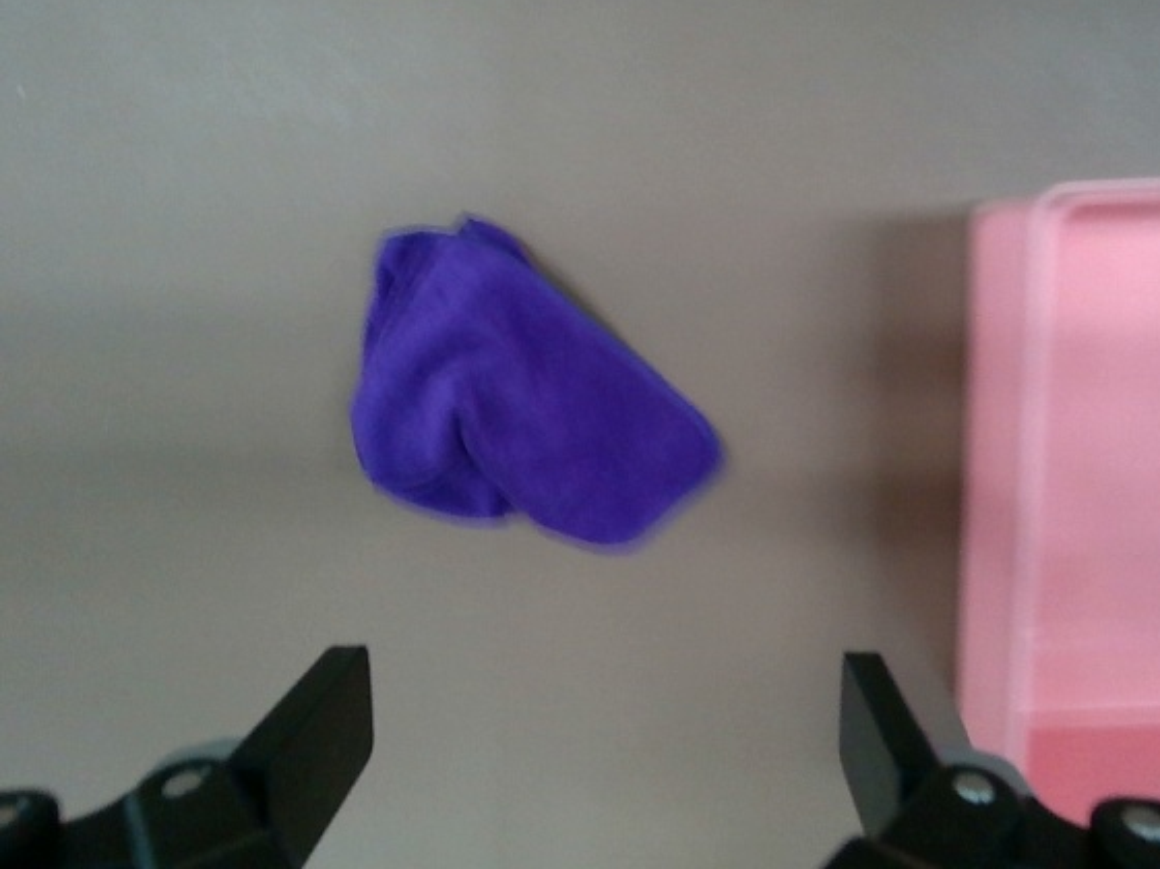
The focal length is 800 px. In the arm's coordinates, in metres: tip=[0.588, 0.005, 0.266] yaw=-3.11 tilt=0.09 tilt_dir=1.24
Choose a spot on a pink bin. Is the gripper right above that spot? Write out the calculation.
Pink bin: pixel (1142, 588)
Going straight down, the gripper lands at: (657, 386)
Offset right in the image ≈ 0.273 m
Offset up in the image ≈ -0.120 m
Image right, in the arm's axes = (cos(yaw), sin(yaw)) = (cos(-3.11), sin(-3.11)) = (-1.000, -0.032)
Image up, in the arm's axes = (-sin(yaw), cos(yaw)) = (0.032, -1.000)
Move = offset right × image right + offset up × image up = 0.273 × (-1.000, -0.032) + (-0.120) × (0.032, -1.000) = (-0.277, 0.111) m
New position = tip + move = (0.588, 0.005) + (-0.277, 0.111) = (0.311, 0.116) m
Length of the move = √((-0.277)² + 0.111²) = 0.298 m
Lined up (within 0.02 m)? 0.298 ≥ 0.02, so no
